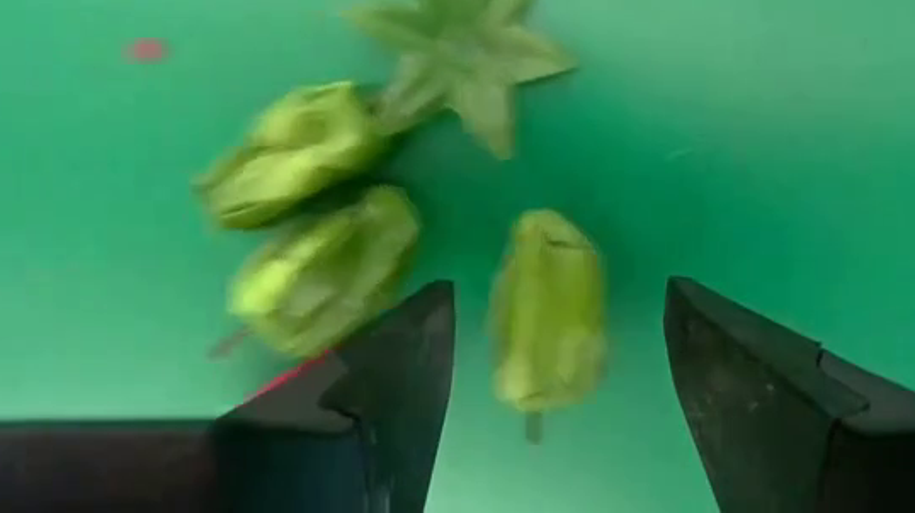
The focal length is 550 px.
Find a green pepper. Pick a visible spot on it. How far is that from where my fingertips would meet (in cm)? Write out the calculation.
Where the fingertips would meet: pixel (566, 300), depth: about 10.9 cm
Green pepper: pixel (317, 140), depth: about 11.0 cm
Forward = object depth - fingertip depth = 11.0 - 10.9 = 0.1 cm
Right of the fingertips: about -5.0 cm
Down from the fingertips: about -3.2 cm
Distance = sqrt(forward^2 + right^2 + down^2) = sqrt(0.1^2 + (-5.0)^2 + (-3.2)^2) = 5.9 cm
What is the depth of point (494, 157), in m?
0.12
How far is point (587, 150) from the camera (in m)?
0.12
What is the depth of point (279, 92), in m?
0.13
